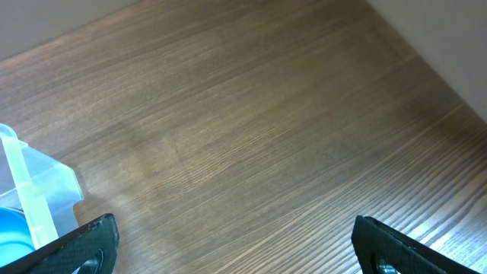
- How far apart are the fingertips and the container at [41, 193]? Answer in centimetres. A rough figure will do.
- About 29cm.
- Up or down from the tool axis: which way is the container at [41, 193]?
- Down.
